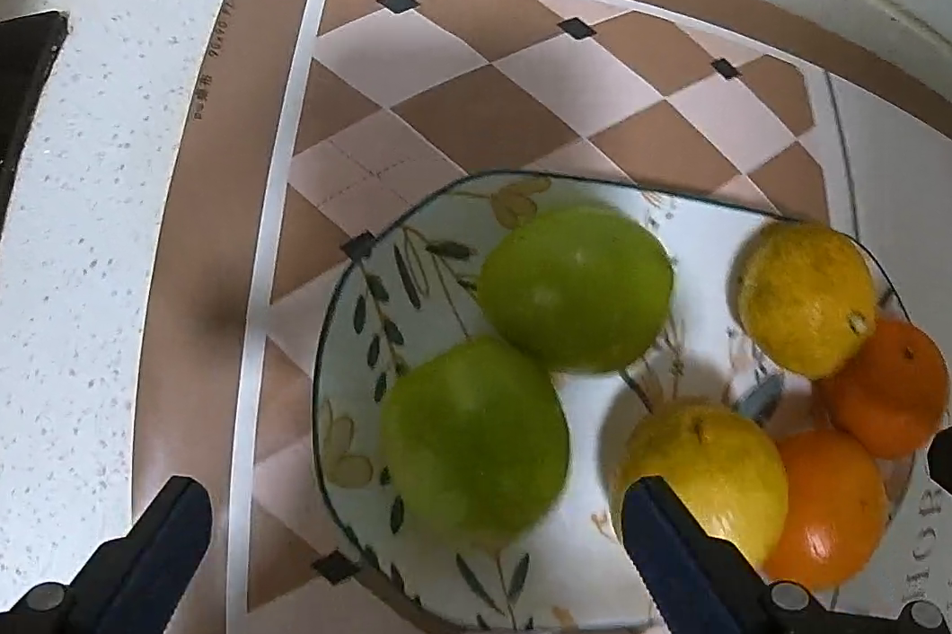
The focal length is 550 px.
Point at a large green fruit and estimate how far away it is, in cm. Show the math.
Position in the image: (471, 430)
Opposite edges: (395, 486), (558, 405)
Size in the image = sqrt((558 - 395)^2 + (486 - 405)^2) = 182 px
Actual size: about 5.1 cm
Depth = focal length * actual size / size in the image = 550 * 5.1 / 182 = 15.4 cm
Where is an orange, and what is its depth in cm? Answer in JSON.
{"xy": [836, 523], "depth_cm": 14.3}
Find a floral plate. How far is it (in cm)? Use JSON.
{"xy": [401, 304], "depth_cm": 18.7}
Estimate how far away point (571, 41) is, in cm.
22.1
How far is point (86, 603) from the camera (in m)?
0.066
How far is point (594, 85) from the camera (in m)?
0.219
